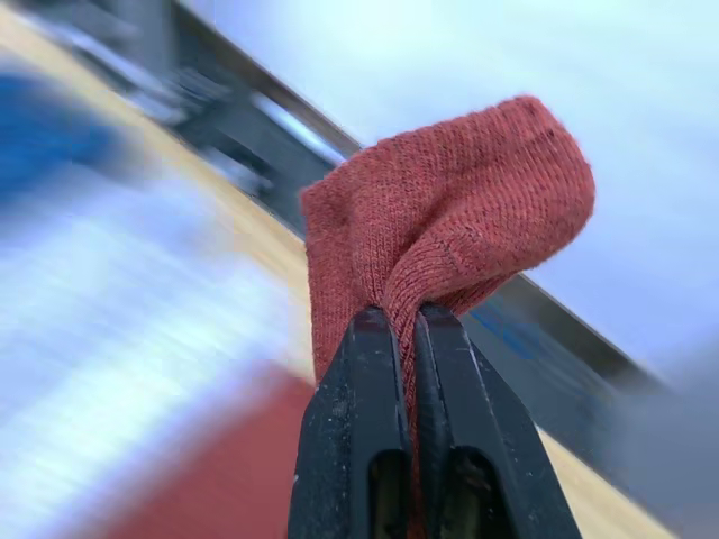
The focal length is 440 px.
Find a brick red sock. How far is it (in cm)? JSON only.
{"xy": [453, 207], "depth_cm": 10.2}
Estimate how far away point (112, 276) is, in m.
0.257
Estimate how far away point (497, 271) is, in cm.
9.8
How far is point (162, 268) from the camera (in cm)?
26.8
